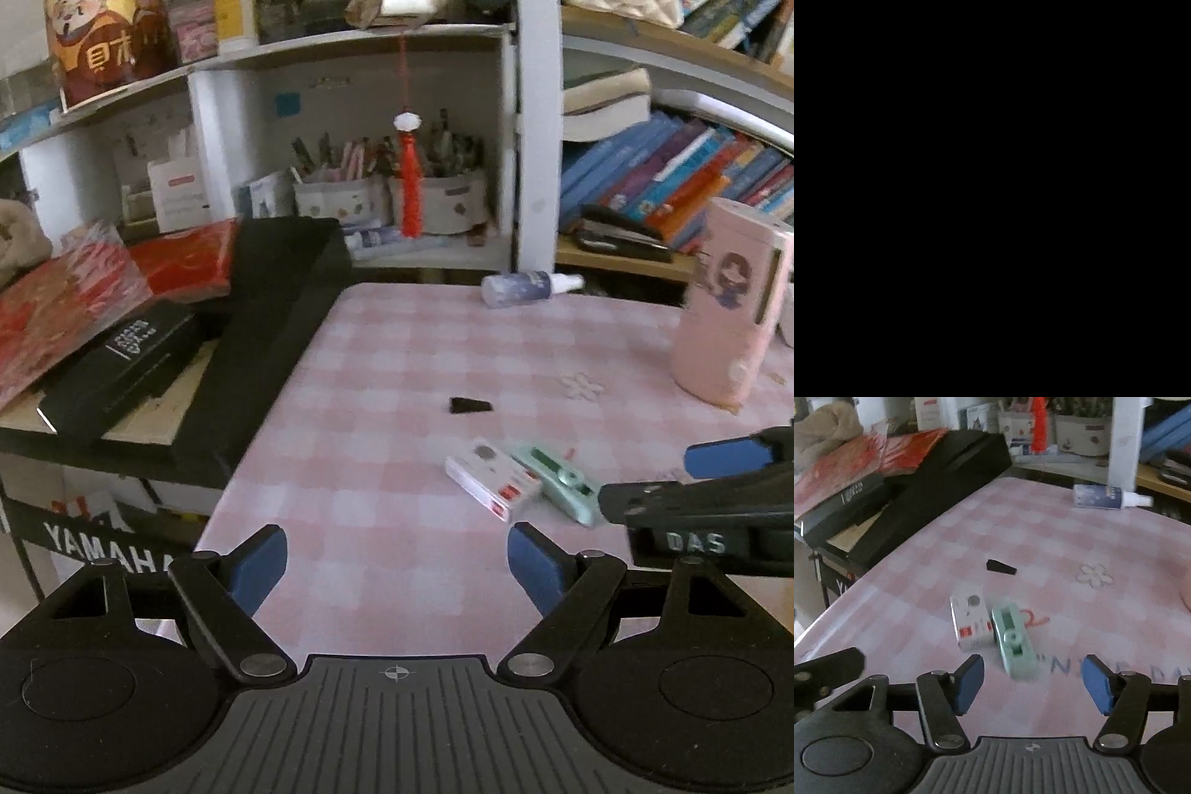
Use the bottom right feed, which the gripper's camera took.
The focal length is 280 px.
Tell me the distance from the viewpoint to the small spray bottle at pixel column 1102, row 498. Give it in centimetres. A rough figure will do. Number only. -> 37
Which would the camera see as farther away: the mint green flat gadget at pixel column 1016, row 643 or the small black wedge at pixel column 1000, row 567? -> small black wedge
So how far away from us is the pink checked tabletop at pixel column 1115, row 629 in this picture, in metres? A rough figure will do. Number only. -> 0.24
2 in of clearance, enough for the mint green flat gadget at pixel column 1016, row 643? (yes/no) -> Yes
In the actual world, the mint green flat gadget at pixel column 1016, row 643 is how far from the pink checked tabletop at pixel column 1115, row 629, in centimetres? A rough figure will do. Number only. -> 9
